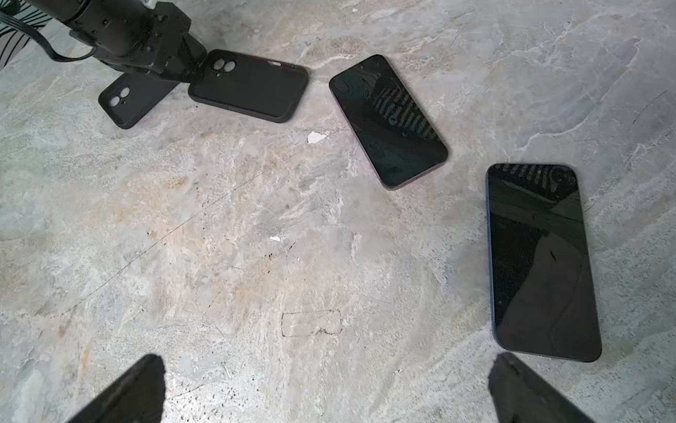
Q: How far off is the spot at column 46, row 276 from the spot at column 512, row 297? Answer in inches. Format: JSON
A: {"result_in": 18.6}
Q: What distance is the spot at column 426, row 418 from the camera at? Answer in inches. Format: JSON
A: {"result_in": 10.4}
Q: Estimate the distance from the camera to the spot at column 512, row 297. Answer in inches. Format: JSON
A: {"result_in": 10.7}
